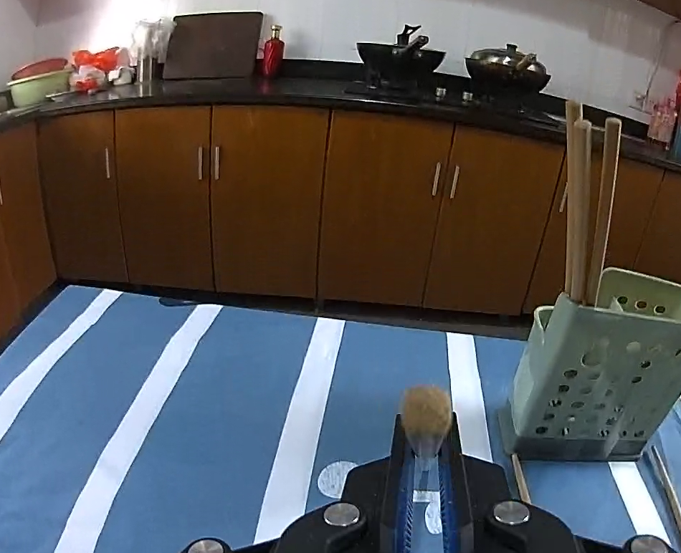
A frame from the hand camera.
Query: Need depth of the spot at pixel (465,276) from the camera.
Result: 149 cm
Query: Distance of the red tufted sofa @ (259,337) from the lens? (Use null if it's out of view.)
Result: null
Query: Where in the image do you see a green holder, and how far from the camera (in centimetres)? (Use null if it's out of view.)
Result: (607,385), 25 cm
